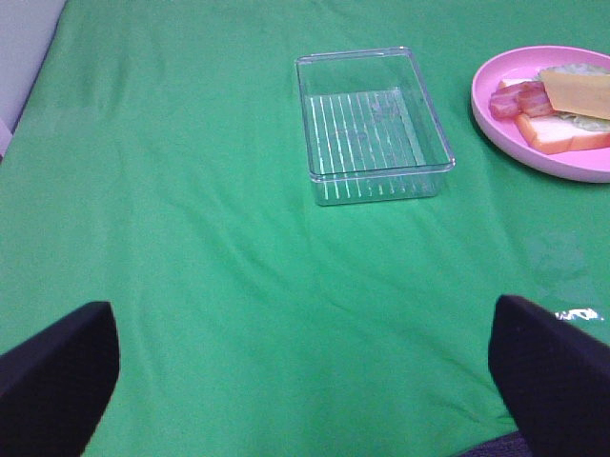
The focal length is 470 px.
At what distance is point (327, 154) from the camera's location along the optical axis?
1.664 feet

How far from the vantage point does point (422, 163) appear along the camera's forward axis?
0.494 metres

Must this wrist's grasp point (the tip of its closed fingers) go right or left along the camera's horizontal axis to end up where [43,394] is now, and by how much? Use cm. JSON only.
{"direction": "left", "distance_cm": 4.9}

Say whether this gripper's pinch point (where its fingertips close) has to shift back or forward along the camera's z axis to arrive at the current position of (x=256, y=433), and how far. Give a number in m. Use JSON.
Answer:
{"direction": "forward", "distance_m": 0.213}

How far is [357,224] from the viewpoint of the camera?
17.59 inches

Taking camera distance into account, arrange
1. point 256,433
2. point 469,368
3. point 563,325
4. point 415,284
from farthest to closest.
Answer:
point 415,284, point 469,368, point 256,433, point 563,325

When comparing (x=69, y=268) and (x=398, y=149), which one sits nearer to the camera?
(x=69, y=268)

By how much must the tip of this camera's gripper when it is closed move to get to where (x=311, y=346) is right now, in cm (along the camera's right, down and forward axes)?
(0.6, 7.8, 25.2)

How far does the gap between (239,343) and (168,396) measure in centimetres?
6.4

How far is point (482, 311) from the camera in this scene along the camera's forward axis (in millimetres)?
388

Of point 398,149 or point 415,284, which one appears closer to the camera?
point 415,284

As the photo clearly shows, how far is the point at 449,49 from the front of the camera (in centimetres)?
62.4

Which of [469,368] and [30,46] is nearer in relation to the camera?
[469,368]

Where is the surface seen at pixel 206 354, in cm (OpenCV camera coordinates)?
(-7.6, 11.5, 37.1)

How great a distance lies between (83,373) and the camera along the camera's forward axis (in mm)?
103

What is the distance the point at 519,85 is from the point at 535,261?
21.8cm

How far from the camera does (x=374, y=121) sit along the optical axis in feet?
1.765

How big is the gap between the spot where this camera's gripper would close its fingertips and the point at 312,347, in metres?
0.264

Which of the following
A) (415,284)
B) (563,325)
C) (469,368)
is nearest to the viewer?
(563,325)

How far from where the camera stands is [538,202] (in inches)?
18.00

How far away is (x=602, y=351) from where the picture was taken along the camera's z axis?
89mm

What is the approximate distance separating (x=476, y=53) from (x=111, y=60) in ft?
1.574

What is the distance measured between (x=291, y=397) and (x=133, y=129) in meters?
0.353

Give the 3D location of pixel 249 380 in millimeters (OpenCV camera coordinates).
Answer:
(-41, 131, 358)

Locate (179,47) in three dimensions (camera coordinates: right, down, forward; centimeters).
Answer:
(-16.9, -21.9, 64.6)

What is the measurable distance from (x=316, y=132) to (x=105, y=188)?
0.761 feet

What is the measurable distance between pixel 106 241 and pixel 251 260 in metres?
0.139
